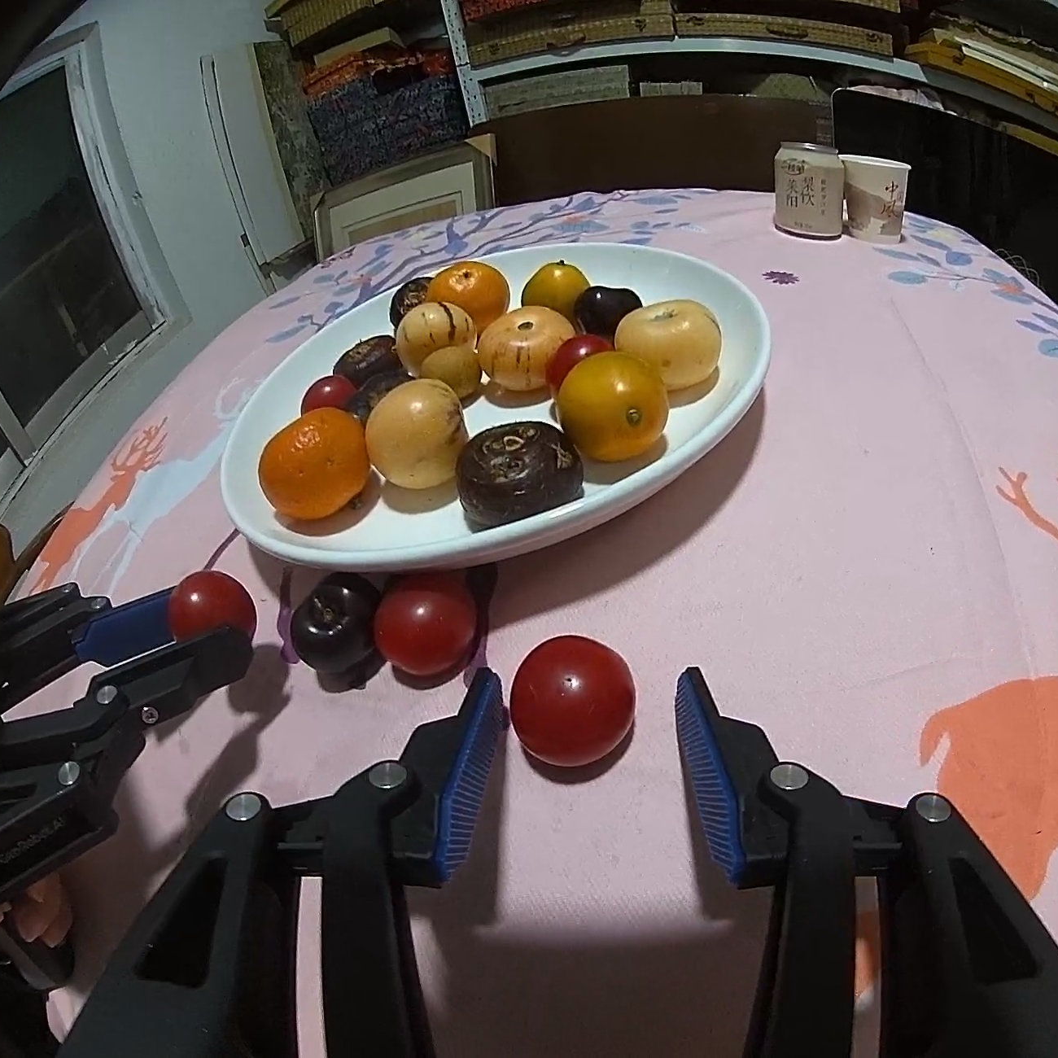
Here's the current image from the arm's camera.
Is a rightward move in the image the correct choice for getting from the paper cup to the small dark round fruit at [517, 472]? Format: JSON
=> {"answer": "no"}
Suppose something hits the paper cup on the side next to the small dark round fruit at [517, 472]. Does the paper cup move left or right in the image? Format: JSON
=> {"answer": "right"}
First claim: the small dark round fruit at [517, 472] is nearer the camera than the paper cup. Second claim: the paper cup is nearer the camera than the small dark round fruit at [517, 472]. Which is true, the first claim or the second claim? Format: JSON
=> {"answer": "the first claim"}
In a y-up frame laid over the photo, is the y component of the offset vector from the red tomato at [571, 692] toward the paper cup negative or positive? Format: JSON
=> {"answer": "positive"}
